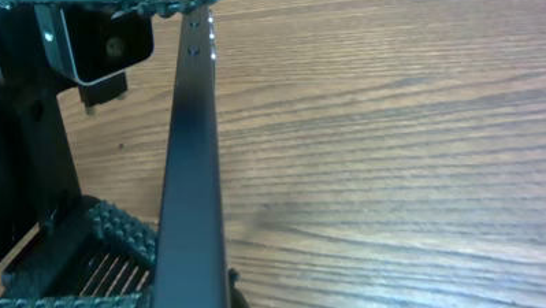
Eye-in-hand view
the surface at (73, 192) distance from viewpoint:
16.4 cm.
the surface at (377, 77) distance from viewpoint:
33.5 cm.
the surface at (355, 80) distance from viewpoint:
33.7 cm.
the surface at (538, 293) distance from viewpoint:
23.7 cm.
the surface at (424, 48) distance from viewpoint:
34.3 cm.
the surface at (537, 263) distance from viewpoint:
24.5 cm.
